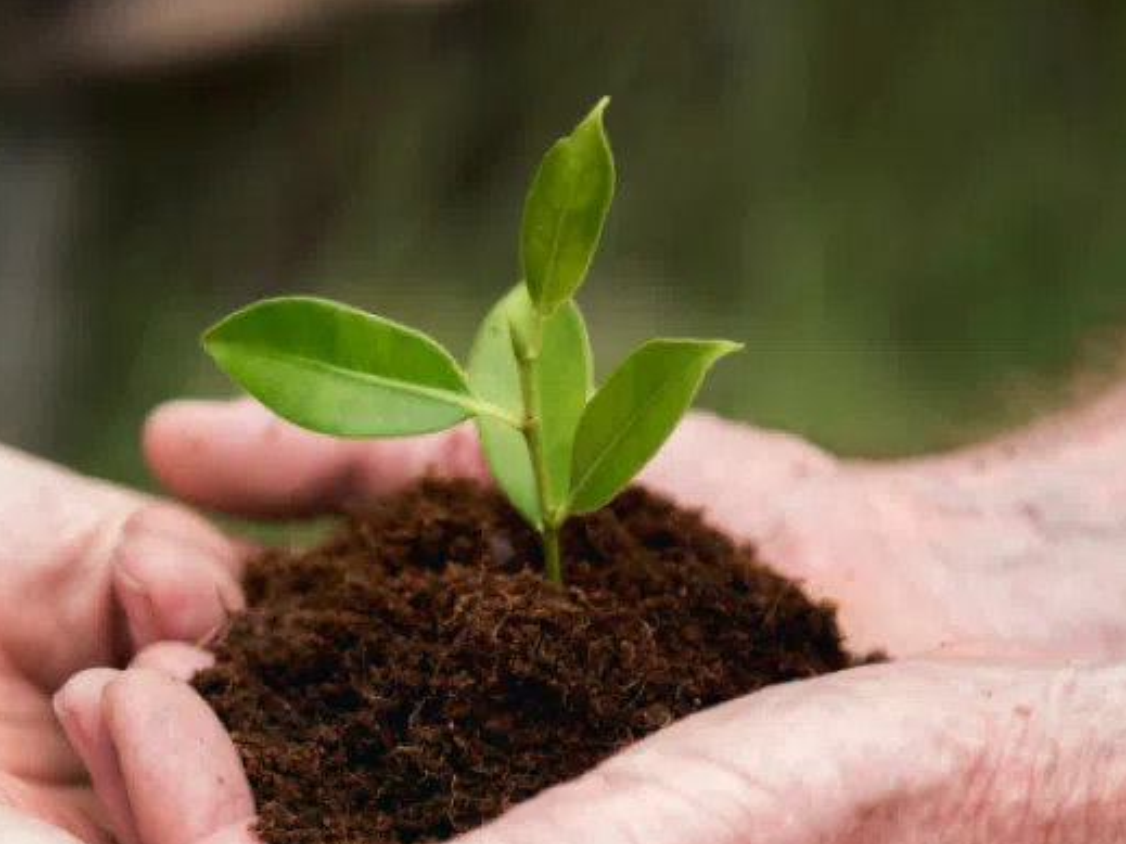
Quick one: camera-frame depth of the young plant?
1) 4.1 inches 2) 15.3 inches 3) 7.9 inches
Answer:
2) 15.3 inches
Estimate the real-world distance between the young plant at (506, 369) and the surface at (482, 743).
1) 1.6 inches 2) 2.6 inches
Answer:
2) 2.6 inches
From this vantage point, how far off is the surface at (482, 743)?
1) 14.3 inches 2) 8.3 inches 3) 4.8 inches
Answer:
1) 14.3 inches
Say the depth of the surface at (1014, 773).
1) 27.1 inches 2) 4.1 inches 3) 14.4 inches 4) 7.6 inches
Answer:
3) 14.4 inches
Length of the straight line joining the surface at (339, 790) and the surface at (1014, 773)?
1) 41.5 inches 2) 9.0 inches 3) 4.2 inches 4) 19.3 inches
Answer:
3) 4.2 inches
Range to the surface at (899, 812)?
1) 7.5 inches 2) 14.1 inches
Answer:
2) 14.1 inches
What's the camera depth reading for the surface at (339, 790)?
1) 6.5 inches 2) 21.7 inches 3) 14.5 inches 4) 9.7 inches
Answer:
3) 14.5 inches
